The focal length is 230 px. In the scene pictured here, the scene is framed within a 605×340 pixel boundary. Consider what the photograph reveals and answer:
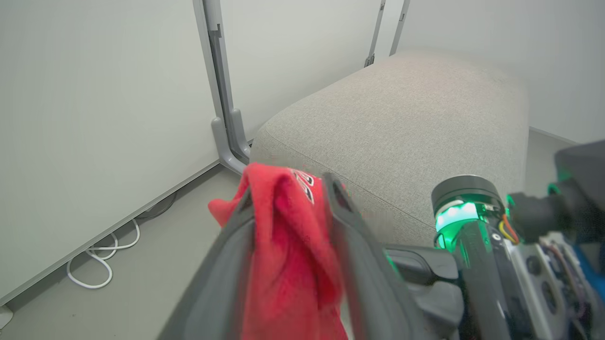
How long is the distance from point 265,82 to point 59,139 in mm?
597

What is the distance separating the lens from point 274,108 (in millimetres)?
966

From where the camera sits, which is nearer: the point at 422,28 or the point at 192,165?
the point at 192,165

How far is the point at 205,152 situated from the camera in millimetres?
773

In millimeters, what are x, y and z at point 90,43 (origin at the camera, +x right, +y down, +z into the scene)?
(-411, -232, 422)

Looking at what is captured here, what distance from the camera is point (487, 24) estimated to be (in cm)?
102.1

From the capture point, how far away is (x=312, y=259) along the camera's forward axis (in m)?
0.093

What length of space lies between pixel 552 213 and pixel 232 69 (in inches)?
30.55

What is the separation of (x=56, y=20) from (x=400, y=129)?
0.676 m

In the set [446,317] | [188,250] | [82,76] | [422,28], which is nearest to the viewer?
[446,317]

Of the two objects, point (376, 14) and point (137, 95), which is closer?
point (137, 95)

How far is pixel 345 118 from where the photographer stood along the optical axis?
52.8cm

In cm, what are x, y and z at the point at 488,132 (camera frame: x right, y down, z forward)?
(42.1, -7.0, 50.9)

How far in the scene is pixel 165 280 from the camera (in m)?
0.589

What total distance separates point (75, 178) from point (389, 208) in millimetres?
671

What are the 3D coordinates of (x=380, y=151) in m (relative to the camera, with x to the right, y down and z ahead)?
(0.150, -0.023, 0.446)

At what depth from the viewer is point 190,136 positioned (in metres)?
0.699

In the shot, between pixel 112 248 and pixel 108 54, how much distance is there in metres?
0.525

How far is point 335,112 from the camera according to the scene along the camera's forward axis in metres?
0.553

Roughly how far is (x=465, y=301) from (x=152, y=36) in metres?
0.673

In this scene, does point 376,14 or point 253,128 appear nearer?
point 253,128

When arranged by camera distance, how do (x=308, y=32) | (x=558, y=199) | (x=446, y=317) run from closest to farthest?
(x=558, y=199)
(x=446, y=317)
(x=308, y=32)

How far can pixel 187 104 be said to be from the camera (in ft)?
2.119
